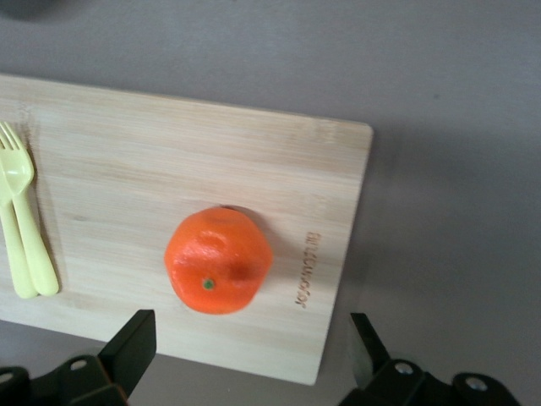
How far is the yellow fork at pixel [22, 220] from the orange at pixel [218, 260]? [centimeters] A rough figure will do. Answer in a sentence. In the real scene, the yellow fork at pixel [22, 220] and the orange at pixel [218, 260] are separated by 19 centimeters, point to point.
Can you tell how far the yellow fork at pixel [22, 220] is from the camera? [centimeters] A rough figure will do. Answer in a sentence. The distance between the lens and the yellow fork at pixel [22, 220] is 27 centimeters.
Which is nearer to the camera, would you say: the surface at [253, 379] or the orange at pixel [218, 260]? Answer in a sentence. Of the surface at [253, 379] and the orange at pixel [218, 260], the one in front from the camera's view is the orange at pixel [218, 260].
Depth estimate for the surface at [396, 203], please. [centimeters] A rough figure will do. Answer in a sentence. In camera coordinates, the surface at [396, 203] has a depth of 25 centimeters.
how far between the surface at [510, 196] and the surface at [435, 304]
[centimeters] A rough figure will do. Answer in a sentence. Measured in 3D, the distance from the surface at [510, 196] to the surface at [435, 304] is 10 centimeters.
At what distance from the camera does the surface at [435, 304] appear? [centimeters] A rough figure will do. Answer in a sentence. The distance between the lens and the surface at [435, 304] is 27 centimeters.
